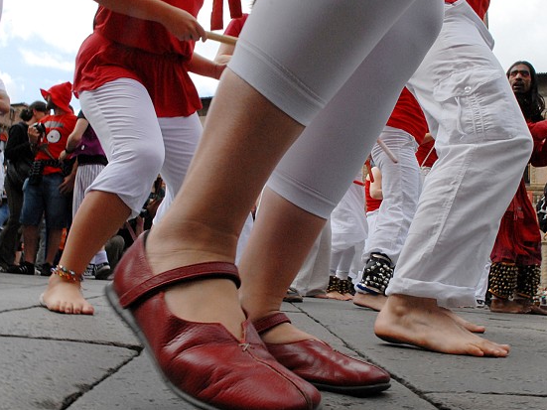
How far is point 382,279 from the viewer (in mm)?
3682

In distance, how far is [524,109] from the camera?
4.61 meters

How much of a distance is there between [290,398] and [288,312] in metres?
2.35

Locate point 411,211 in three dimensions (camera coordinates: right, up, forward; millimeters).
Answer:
(793, -40, 3777)

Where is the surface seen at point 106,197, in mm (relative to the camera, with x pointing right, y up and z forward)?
(-590, 28, 2360)

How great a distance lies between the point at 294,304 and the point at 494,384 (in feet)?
8.69

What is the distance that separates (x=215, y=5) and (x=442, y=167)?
0.78 meters

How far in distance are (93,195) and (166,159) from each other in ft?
1.50

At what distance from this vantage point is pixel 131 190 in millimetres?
2370

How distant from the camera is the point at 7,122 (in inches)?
1188

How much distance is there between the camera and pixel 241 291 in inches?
45.0

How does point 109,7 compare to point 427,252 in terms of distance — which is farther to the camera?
point 109,7

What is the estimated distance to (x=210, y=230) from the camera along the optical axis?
0.87 meters

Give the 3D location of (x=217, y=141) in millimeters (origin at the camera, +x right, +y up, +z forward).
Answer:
(-72, 83, 866)

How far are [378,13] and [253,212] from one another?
6360 mm

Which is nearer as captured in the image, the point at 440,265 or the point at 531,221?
the point at 440,265

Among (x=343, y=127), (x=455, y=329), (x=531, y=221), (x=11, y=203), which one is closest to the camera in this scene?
(x=343, y=127)

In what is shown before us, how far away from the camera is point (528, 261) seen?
4595mm

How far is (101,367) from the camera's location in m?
1.12

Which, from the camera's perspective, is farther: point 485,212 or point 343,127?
point 485,212

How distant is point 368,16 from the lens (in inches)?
33.9

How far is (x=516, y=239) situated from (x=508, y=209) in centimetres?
22

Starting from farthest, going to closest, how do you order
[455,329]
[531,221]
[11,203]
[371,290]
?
[11,203] → [531,221] → [371,290] → [455,329]
